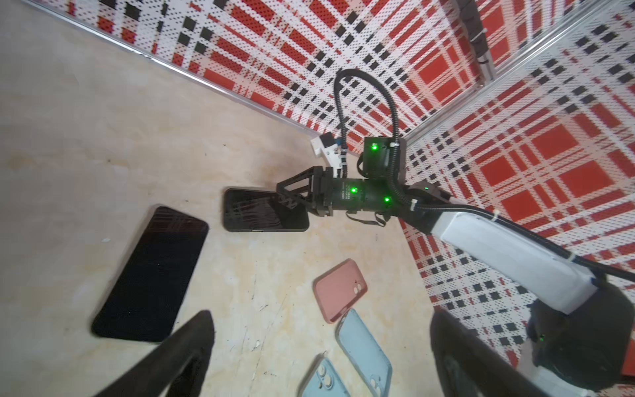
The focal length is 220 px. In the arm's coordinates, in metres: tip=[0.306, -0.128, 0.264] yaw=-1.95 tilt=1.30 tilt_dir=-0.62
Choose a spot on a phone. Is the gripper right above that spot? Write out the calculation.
Phone: at (140, 309)
Going straight down, the gripper lands at: (168, 384)
Gap right in the picture: about -0.055 m
Gap up in the picture: about 0.057 m
Picture right, in the arm's axes = (cos(yaw), sin(yaw)) = (cos(-1.95), sin(-1.95)) = (-0.370, -0.929)
Picture up, in the arm's axes = (-sin(yaw), cos(yaw)) = (0.929, -0.370)
Move = gap right * picture right + gap up * picture up = -0.055 * (-0.370, -0.929) + 0.057 * (0.929, -0.370) = (0.073, 0.030) m
Target = tip + move = (0.306, -0.128) + (0.073, 0.030) = (0.379, -0.098) m
Length of the move = sqrt(0.073^2 + 0.030^2) = 0.079 m
Lined up (within 0.02 m)? 0.079 >= 0.02, so no
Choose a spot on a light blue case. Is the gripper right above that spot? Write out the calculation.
Light blue case: at (358, 343)
Going straight down, the gripper lands at: (168, 384)
Gap right in the picture: about 0.304 m
Gap up in the picture: about 0.070 m
Picture right, in the arm's axes = (cos(yaw), sin(yaw)) = (cos(-1.95), sin(-1.95)) = (-0.370, -0.929)
Picture up, in the arm's axes = (-sin(yaw), cos(yaw)) = (0.929, -0.370)
Move = gap right * picture right + gap up * picture up = 0.304 * (-0.370, -0.929) + 0.070 * (0.929, -0.370) = (-0.047, -0.308) m
Target = tip + move = (0.306, -0.128) + (-0.047, -0.308) = (0.259, -0.436) m
Length of the move = sqrt((-0.047)^2 + (-0.308)^2) = 0.312 m
Lined up (within 0.02 m)? 0.312 >= 0.02, so no
